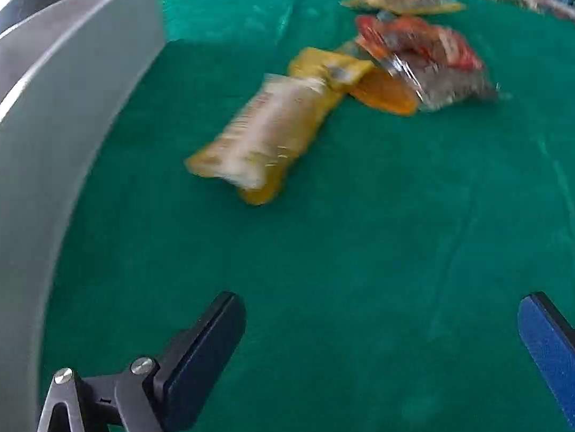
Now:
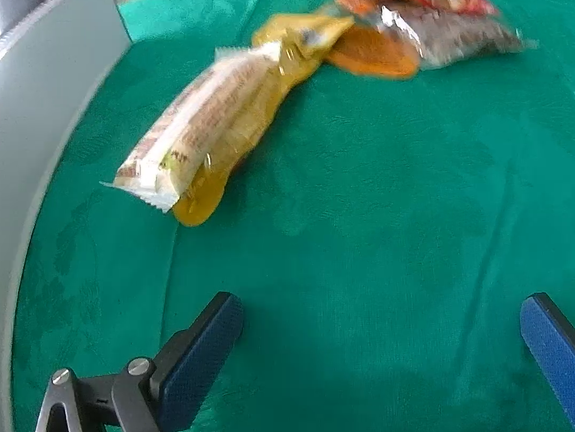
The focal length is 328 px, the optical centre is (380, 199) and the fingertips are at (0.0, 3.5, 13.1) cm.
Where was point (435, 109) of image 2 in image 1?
[426, 142]
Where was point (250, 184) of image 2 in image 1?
[293, 182]
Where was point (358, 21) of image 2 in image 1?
[375, 64]
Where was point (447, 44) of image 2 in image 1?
[441, 93]
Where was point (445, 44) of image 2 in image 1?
[439, 92]
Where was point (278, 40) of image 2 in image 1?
[317, 76]
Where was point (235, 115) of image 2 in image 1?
[292, 131]
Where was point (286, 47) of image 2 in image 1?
[322, 80]
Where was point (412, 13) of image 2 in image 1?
[417, 63]
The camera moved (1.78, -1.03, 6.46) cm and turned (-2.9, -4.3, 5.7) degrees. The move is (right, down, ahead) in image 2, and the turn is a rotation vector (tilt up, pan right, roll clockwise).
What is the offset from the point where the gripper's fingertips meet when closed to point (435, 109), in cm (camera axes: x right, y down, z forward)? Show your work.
Same point in image 1: (426, 142)
Lens distortion: too large to triangulate
Depth by eye ≈ 17.4 cm
Right of the camera ≈ 3.1 cm
Down from the camera ≈ -4.9 cm
Offset = (right, down, depth) - fingertips = (3.1, -4.9, 17.4) - (0.0, 3.5, 13.1) = (3.1, -8.4, 4.3) cm
Between the fingers? no
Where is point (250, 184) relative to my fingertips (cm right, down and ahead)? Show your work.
Same point in image 1: (293, 182)
Lens distortion: small
Corrected for the turn = (293, 182) rotated by (2.9, 4.3, -5.7) degrees = (317, 173)
Shift in x = 317 - 250 = 67 px
Pixels from centre = 317 - 380 = -63 px
Depth = (focal length × move right - pixels from centre × move ahead) / shift = (328 × 1.78 - (-63) × 6.46) / 67 = (583.84 - (-406.98)) / 67 = 990.82 / 67 = 14.8 cm
Right of the camera ≈ -6.2 cm
Down from the camera ≈ -0.7 cm
Offset = (right, down, depth) - fingertips = (-6.2, -0.7, 14.8) - (0.0, 3.5, 13.1) = (-6.2, -4.2, 1.7) cm
Between the fingers? no
